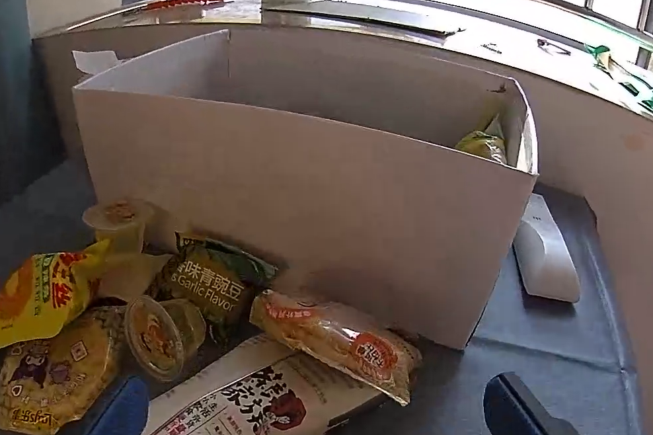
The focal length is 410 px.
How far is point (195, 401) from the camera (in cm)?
15.1
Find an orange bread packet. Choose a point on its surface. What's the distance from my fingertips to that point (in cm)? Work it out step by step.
Where the fingertips would meet: at (314, 373), depth ≈ 12.9 cm
Orange bread packet: at (340, 340), depth ≈ 15.4 cm
Forward = object depth − fingertip depth = 15.4 − 12.9 = 2.5 cm
Right of the fingertips ≈ 1.0 cm
Down from the fingertips ≈ -0.6 cm
Distance = √(forward² + right² + down²) = √(2.5² + 1.0² + (-0.6)²) = 2.8 cm
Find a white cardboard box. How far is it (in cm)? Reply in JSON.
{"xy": [307, 201], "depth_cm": 20.7}
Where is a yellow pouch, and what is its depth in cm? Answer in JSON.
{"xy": [32, 297], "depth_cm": 19.8}
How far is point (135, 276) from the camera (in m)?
0.242
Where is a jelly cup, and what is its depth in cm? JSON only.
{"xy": [164, 336], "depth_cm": 19.2}
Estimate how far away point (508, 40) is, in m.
0.523
